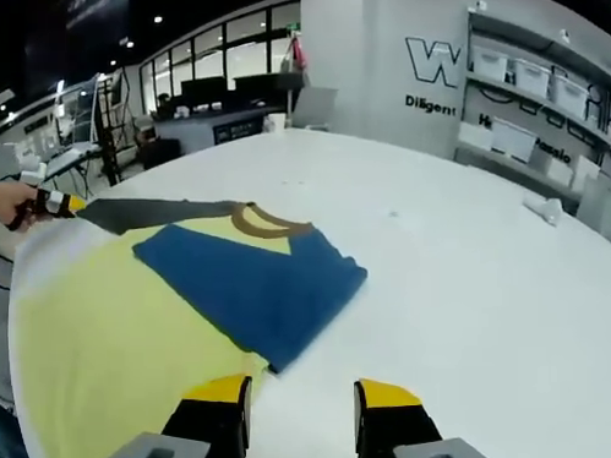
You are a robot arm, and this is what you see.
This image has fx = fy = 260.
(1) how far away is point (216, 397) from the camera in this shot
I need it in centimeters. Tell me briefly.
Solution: The camera sees point (216, 397) at a depth of 7cm.
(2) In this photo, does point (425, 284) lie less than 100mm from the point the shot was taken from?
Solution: Nope.
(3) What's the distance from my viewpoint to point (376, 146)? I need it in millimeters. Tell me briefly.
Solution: Measured from the camera, point (376, 146) is 888mm away.
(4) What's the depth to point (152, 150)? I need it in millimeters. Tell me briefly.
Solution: From where the picture was taken, point (152, 150) is about 2555mm away.
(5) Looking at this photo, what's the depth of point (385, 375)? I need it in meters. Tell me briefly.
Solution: Looking through the camera, point (385, 375) is about 0.18m away.
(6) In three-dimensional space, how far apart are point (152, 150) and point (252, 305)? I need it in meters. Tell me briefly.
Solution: distance from point (152, 150) to point (252, 305) is roughly 3.06m
